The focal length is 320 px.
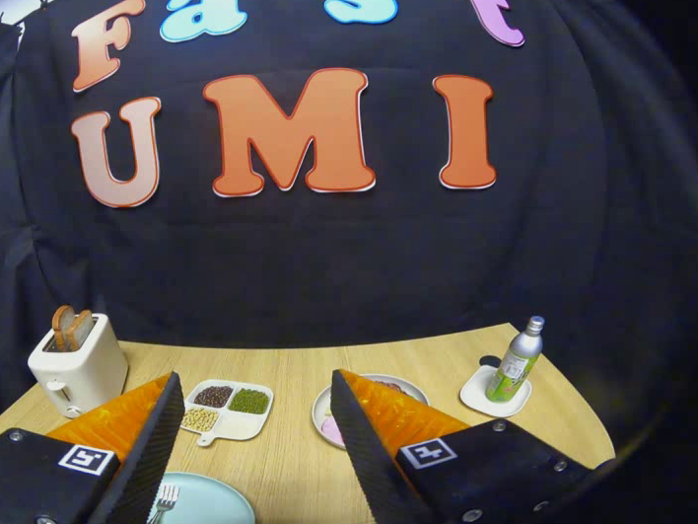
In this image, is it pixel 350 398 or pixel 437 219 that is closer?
pixel 350 398

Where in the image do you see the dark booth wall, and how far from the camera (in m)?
(256, 270), 0.745 m

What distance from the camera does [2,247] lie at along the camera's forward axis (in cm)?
54.7

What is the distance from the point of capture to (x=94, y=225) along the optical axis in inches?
26.81

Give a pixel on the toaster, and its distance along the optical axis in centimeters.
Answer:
(77, 369), 34.2 centimeters

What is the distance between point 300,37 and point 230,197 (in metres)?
0.460

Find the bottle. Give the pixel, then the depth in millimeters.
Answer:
[518, 359], 457 millimeters

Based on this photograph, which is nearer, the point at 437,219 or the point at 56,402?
the point at 56,402

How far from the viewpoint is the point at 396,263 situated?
765 millimetres

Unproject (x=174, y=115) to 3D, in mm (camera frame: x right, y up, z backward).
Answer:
(-376, 386, -583)

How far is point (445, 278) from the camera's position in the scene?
2.605 ft

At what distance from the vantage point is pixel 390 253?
75.3 cm

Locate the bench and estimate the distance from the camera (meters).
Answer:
(296, 458), 0.405 meters

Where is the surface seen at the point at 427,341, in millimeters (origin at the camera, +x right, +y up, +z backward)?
(195, -214, -738)

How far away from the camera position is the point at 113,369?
471mm

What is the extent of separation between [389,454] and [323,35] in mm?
781

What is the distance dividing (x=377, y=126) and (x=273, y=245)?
0.383 m

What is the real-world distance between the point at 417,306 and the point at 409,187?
33.6 centimetres

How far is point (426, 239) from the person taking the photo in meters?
0.747

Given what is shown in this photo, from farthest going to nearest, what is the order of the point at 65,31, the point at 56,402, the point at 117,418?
the point at 65,31 → the point at 56,402 → the point at 117,418

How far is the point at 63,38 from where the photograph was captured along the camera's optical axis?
0.435 meters
